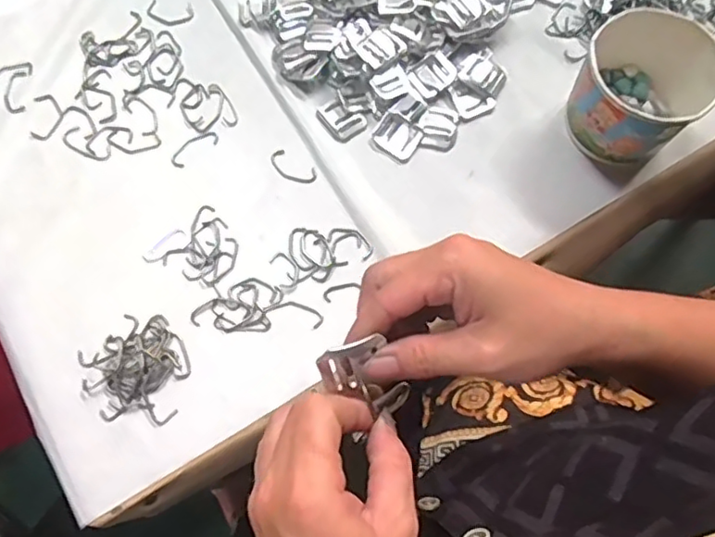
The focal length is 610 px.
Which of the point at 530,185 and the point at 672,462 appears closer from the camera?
the point at 672,462

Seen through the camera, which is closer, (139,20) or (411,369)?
(411,369)

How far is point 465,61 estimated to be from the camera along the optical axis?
0.50m

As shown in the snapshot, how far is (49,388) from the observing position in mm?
409

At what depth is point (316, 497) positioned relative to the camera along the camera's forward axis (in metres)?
0.24

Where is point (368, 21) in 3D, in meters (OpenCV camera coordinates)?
(0.009, -0.200, 0.491)

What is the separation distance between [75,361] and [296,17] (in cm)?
31.8

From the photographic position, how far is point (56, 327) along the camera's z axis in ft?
1.38

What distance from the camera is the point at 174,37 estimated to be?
1.652ft

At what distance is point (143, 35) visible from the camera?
1.651 feet

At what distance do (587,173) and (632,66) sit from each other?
95 millimetres

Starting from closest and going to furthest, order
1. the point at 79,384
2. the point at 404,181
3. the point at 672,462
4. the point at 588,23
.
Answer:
the point at 672,462 < the point at 79,384 < the point at 404,181 < the point at 588,23

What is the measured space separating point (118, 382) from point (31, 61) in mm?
279

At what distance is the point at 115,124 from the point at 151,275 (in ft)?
0.43

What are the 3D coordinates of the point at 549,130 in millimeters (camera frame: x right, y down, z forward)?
(153, -110, 484)

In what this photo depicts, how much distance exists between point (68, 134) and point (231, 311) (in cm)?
19.7

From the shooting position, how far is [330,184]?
1.519 feet

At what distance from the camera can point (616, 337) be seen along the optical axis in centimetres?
27.1

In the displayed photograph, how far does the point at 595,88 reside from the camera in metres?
0.42

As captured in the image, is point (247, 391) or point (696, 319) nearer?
point (696, 319)

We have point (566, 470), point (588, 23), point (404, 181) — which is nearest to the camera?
point (566, 470)

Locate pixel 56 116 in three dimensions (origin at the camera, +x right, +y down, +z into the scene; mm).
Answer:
(-237, -120, 478)

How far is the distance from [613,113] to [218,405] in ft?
1.11
